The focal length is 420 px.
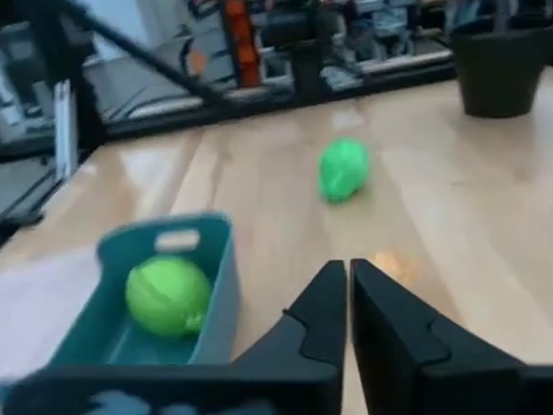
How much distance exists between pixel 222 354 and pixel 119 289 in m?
0.106

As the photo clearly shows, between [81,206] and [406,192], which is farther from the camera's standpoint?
[81,206]

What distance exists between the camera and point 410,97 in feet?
1.990

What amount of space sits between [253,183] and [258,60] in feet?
7.077

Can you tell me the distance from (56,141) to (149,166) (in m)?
0.156

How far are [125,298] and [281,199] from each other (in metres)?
0.178

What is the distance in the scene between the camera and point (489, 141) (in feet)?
1.438

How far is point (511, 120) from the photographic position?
18.49 inches

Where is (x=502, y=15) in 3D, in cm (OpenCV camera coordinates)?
(25.7, -21.9, 45.9)

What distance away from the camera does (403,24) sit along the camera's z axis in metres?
2.031

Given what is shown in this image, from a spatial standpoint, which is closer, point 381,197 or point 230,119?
point 381,197

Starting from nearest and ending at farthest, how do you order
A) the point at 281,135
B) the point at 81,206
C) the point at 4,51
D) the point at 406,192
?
the point at 406,192 → the point at 81,206 → the point at 281,135 → the point at 4,51

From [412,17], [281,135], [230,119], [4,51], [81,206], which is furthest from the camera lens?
[4,51]

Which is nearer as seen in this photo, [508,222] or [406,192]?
[508,222]

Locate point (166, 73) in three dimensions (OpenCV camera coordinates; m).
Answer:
(-0.164, -0.201, 0.645)

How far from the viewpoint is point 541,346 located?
22.4cm

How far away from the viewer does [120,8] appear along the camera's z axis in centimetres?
437.0

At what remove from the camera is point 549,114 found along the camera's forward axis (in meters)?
0.465

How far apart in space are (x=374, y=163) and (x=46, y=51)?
49.7cm

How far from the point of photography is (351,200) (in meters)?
0.397

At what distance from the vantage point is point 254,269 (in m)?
0.338

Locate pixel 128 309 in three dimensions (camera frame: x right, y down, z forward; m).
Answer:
(-0.105, 0.073, 0.309)

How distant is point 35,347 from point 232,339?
137 millimetres
